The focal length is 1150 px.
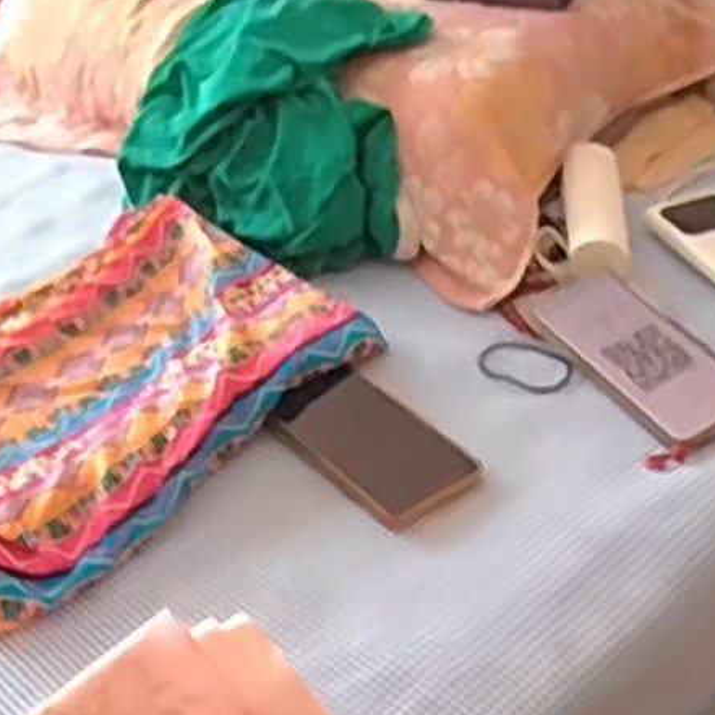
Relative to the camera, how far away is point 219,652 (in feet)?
1.774

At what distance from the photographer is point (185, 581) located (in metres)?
0.666

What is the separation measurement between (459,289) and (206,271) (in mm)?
191

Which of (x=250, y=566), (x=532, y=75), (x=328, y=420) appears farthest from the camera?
(x=532, y=75)

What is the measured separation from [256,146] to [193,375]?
224 mm

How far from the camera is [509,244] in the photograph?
0.903m

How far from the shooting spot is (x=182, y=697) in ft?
1.675

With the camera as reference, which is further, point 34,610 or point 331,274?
point 331,274

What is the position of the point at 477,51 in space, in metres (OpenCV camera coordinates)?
(0.091, -0.235, 0.950)

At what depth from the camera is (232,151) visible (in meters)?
0.921

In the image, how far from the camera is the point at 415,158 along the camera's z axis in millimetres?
911

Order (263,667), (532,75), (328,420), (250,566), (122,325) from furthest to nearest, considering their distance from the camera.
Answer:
(532,75) → (122,325) → (328,420) → (250,566) → (263,667)

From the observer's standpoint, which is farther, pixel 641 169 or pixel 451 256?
pixel 641 169

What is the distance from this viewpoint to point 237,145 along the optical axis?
91.8 centimetres

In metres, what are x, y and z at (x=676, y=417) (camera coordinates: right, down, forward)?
(0.206, 0.041, 0.768)

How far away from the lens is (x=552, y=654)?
2.032 ft

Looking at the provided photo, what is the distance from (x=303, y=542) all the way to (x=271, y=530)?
0.074 ft

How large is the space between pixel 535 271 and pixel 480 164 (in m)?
0.090

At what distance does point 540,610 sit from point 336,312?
284 mm

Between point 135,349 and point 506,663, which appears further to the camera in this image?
point 135,349

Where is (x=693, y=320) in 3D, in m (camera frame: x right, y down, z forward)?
(0.232, -0.023, 0.836)

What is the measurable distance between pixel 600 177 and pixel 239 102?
0.976ft

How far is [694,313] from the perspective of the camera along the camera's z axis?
845 millimetres
